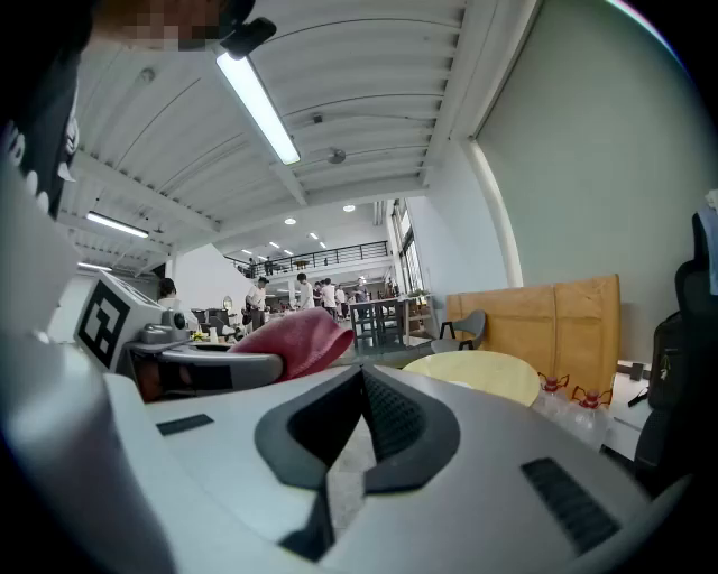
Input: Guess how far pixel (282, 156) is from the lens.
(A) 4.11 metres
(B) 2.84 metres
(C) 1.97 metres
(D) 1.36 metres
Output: (D)
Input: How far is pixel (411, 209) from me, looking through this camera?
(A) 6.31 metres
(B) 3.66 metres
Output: (B)
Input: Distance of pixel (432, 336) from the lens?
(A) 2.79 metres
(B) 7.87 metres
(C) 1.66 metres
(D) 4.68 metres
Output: (A)
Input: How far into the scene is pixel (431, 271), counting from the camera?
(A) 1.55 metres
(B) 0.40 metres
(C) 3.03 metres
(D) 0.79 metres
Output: (C)
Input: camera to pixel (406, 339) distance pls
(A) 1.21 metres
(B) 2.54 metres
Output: (B)
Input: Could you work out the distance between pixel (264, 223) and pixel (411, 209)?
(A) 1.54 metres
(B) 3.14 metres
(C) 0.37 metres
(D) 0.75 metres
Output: (B)
